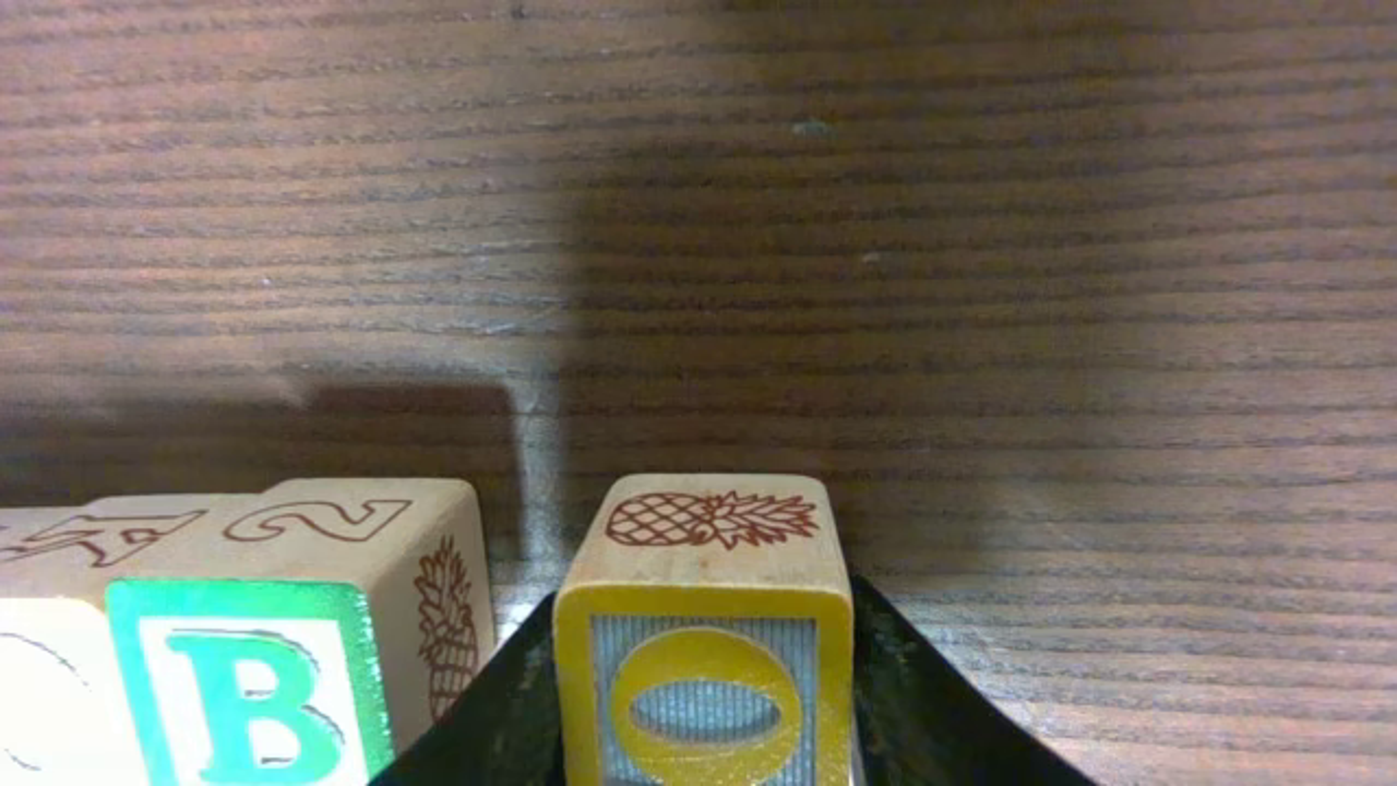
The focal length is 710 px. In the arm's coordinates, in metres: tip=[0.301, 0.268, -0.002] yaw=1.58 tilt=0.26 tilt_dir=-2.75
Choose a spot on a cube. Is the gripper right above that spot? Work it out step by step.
Cube: pixel (706, 603)
Going straight down, the gripper lands at: (690, 650)
Error right in the picture ≈ 0.003 m
Error up in the picture ≈ 0.016 m
Picture right, in the arm's axes = (cos(yaw), sin(yaw)) = (cos(1.58), sin(1.58)) = (-0.009, 1.000)
Picture up, in the arm's axes = (-sin(yaw), cos(yaw)) = (-1.000, -0.009)
Move = error right × picture right + error up × picture up = 0.003 × (-0.009, 1.000) + 0.016 × (-1.000, -0.009) = (-0.016, 0.003) m
New position = tip + move = (0.301, 0.268) + (-0.016, 0.003) = (0.285, 0.271) m
Length of the move = √((-0.016)² + 0.003²) = 0.016 m
Lined up (within 0.02 m)? 0.016 < 0.02, so yes
